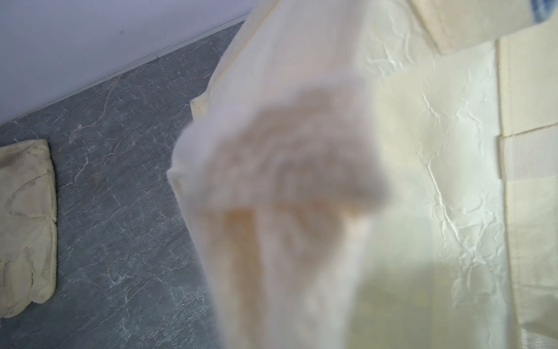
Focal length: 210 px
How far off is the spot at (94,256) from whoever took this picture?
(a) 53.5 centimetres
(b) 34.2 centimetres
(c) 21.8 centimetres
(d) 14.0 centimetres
b

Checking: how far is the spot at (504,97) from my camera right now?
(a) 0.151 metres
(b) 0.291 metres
a

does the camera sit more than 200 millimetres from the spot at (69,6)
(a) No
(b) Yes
b

